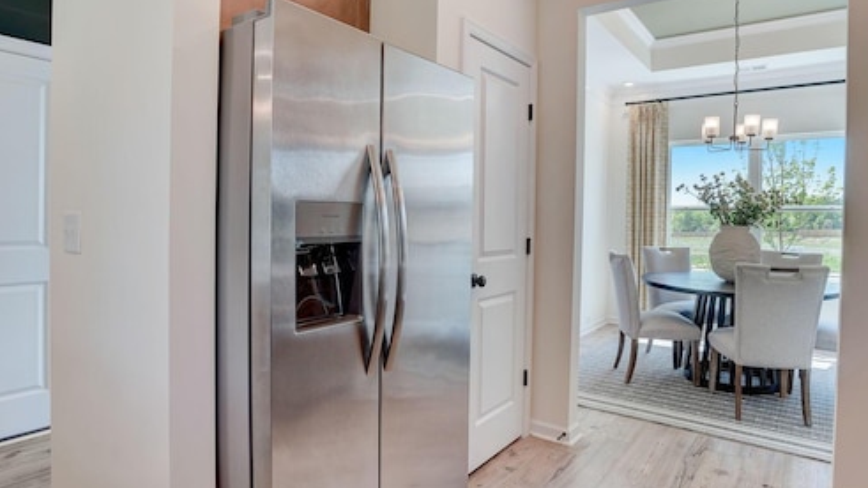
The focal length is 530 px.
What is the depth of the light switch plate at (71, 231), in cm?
173.6
